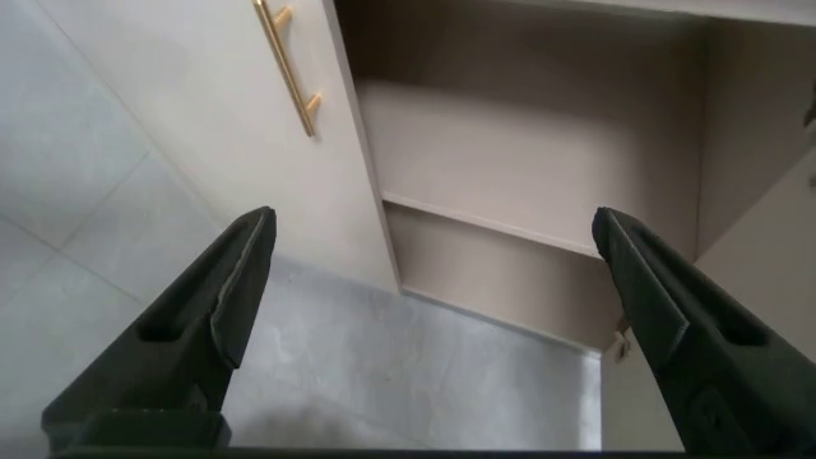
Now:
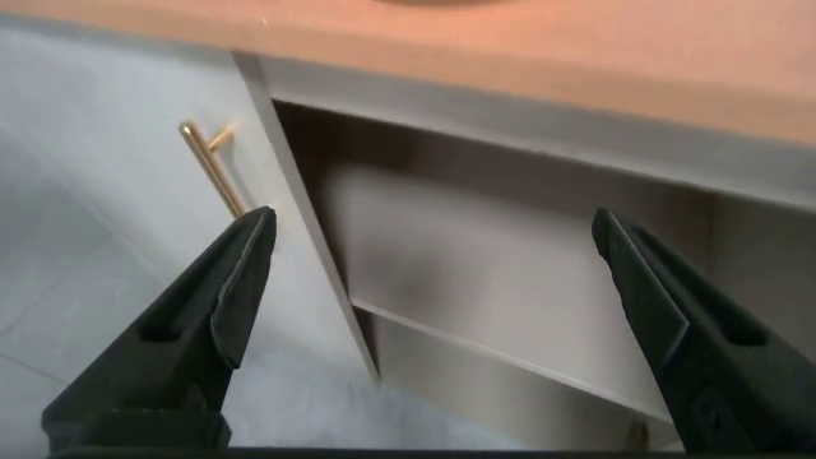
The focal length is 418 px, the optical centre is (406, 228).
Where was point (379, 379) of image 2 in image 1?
[401, 285]
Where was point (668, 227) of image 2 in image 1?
[666, 119]
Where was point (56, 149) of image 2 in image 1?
[103, 60]
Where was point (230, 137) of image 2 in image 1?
[289, 14]
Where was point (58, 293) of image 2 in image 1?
[105, 208]
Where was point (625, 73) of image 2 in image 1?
out of view
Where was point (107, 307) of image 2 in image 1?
[148, 225]
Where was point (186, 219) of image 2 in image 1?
[229, 122]
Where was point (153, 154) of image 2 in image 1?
[207, 50]
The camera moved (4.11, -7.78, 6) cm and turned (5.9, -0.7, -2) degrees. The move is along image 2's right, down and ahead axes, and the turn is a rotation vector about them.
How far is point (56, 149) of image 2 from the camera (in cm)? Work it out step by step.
In image 1: (103, 60)
Lens distortion: small
Corrected for the turn = (103, 60) rotated by (-5.9, 0.7, 2) degrees = (126, 100)
Disparity in x = 126 - 56 = 70 px
Pixels from centre = 126 - 406 = -280 px
Depth = (focal length × move right - pixels from centre × move ahead) / disparity = (418 × 4.11 - (-280) × 6) / 70 = (1717.98 - (-1680)) / 70 = 3397.98 / 70 = 48.5 cm
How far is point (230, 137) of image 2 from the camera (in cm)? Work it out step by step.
In image 1: (289, 14)
Lens distortion: small
Corrected for the turn = (289, 14) rotated by (-5.9, 0.7, 2) degrees = (306, 63)
Disparity in x = 306 - 230 = 76 px
Pixels from centre = 306 - 406 = -100 px
Depth = (focal length × move right - pixels from centre × move ahead) / disparity = (418 × 4.11 - (-100) × 6) / 76 = (1717.98 - (-600)) / 76 = 2317.98 / 76 = 30.5 cm
